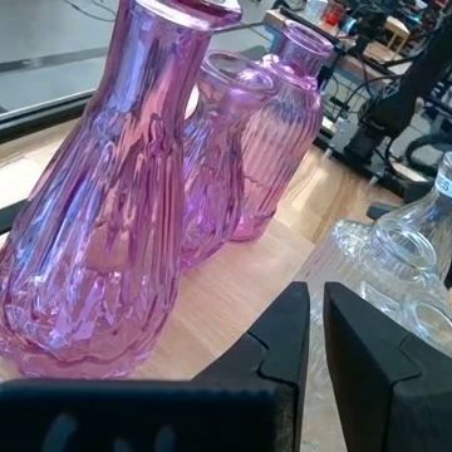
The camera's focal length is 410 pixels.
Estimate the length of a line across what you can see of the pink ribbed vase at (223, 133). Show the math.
Physical size ≈ 11.1 cm
Endpoints: (185, 268), (245, 58)
Apparent size = √((245 − 185)² + (268 − 58)²) = 218 px
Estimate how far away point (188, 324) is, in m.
0.203
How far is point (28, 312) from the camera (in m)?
0.139
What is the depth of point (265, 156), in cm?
23.3
